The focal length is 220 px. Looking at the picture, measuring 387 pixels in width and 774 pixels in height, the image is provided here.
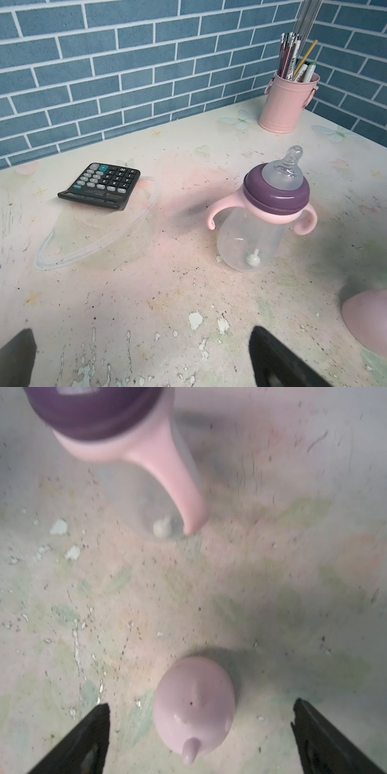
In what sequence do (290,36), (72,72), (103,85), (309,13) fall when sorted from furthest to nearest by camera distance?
1. (309,13)
2. (290,36)
3. (103,85)
4. (72,72)

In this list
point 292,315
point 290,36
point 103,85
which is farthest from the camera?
point 290,36

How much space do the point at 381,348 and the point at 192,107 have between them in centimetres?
62.1

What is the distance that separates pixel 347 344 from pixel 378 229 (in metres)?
0.22

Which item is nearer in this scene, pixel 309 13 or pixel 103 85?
pixel 103 85

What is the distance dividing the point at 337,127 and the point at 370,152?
105mm

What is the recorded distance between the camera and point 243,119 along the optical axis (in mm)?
688

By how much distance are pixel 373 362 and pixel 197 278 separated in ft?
0.70

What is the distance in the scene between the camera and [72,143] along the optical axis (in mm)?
515

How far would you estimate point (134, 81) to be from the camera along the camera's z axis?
54.2 centimetres

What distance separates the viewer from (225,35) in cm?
63.5

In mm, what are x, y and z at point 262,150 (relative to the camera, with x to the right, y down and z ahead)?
(155, -94, 585)

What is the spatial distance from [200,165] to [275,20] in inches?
19.30

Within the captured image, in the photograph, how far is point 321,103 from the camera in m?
0.80

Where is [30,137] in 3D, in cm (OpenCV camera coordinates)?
(-38.0, -12.5, 44.0)

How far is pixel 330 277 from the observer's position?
0.37m

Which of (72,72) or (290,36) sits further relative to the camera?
(290,36)

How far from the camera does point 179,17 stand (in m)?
0.53

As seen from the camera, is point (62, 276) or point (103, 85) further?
point (103, 85)

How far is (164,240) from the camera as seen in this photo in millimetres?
355

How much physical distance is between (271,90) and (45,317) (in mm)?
657

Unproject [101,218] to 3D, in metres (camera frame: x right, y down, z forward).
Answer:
(-0.165, 0.042, 0.361)

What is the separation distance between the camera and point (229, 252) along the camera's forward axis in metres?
0.34
